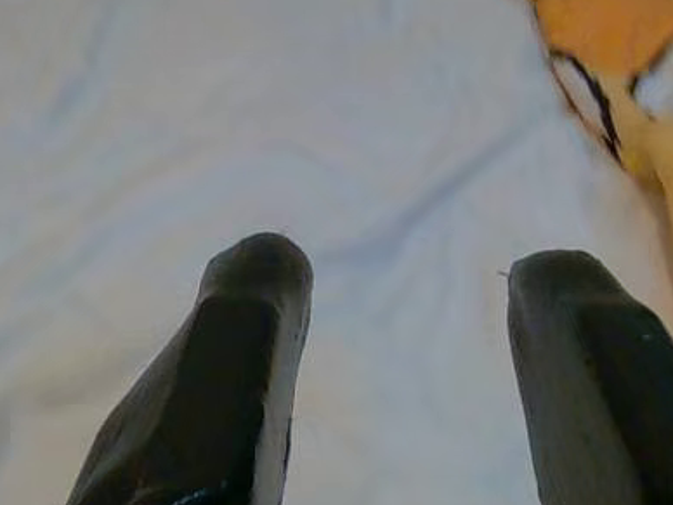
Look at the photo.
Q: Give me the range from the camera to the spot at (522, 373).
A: about 4.1 inches
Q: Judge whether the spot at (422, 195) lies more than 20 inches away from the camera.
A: no
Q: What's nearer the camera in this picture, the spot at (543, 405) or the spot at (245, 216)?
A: the spot at (543, 405)
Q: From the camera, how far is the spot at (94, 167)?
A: about 13.2 inches
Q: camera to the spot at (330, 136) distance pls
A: about 14.0 inches
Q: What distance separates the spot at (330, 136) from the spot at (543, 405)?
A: about 11.0 inches
